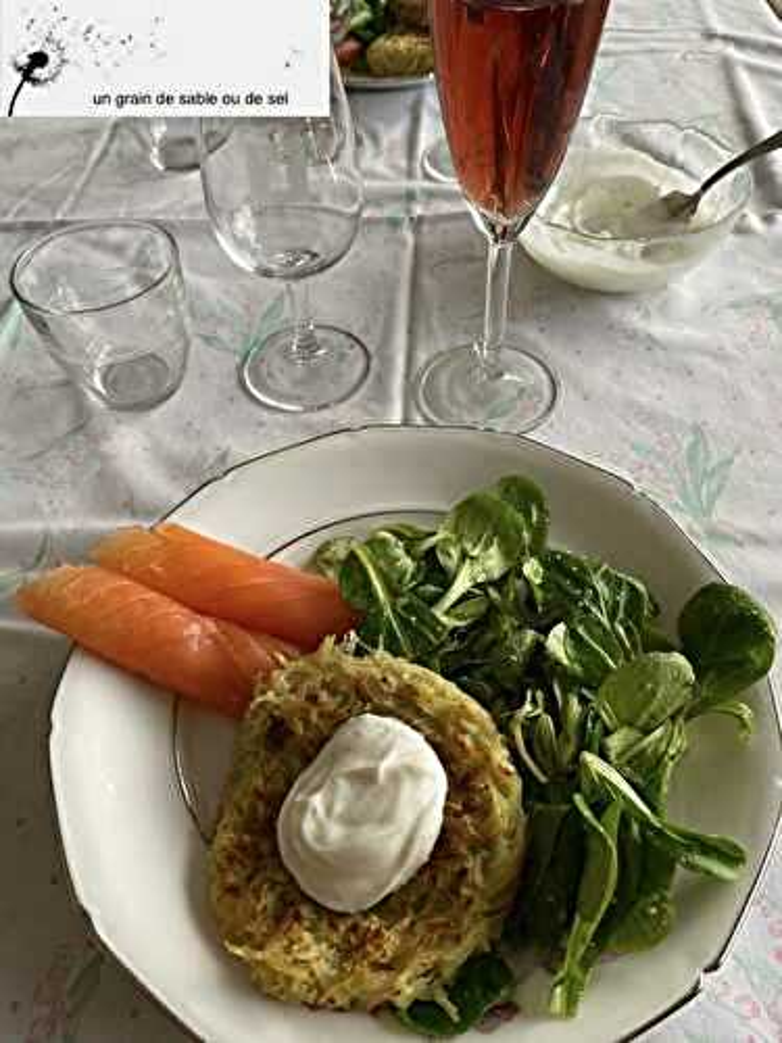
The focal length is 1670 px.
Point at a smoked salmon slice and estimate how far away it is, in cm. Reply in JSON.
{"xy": [155, 635], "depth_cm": 64.4}
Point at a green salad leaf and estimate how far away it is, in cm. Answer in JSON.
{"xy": [589, 904], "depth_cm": 55.9}
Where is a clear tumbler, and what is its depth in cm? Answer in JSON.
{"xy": [109, 307], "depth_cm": 73.6}
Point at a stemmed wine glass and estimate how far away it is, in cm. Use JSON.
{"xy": [290, 240], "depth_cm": 75.2}
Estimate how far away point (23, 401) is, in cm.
79.2
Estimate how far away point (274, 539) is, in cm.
69.4
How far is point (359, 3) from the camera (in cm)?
91.7
